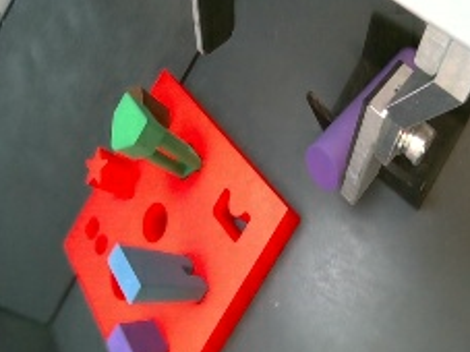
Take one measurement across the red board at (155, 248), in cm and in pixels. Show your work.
Actual size ≈ 24.6 cm
Edge pixels: (85, 205), (248, 305)
Size in the image = √((248 − 85)² + (305 − 205)²) = 191 px
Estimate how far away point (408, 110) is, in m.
0.101
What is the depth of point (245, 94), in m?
0.430
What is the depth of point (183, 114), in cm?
40.1
